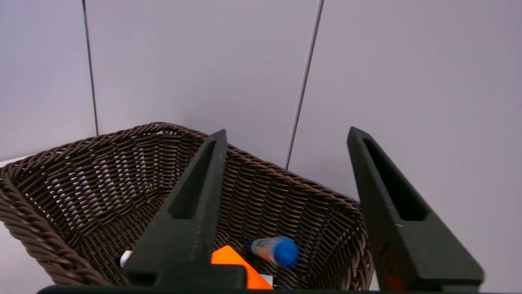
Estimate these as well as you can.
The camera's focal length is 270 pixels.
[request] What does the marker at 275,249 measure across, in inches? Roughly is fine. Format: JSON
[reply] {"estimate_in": 1}
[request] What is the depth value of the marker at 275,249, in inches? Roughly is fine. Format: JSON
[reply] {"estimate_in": 10}
